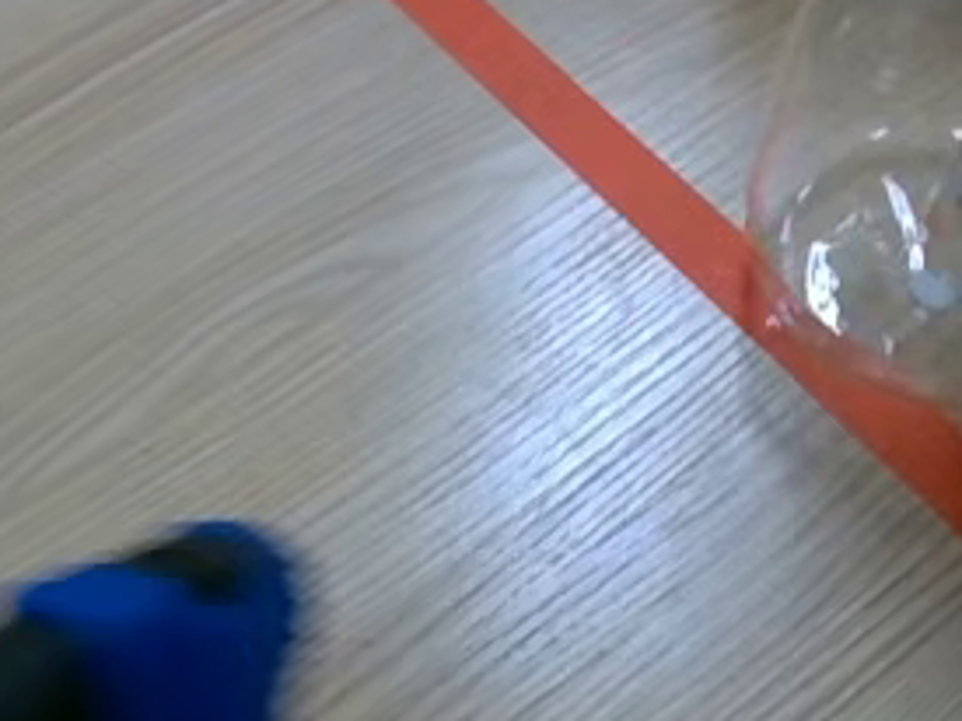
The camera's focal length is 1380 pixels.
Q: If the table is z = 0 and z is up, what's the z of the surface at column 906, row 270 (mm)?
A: It's 40 millimetres up.
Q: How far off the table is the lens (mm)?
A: It's 273 millimetres up.
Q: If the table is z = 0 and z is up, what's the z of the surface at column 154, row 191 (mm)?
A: Its height is 0 millimetres.
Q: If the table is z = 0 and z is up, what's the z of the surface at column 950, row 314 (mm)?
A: Its height is 32 millimetres.
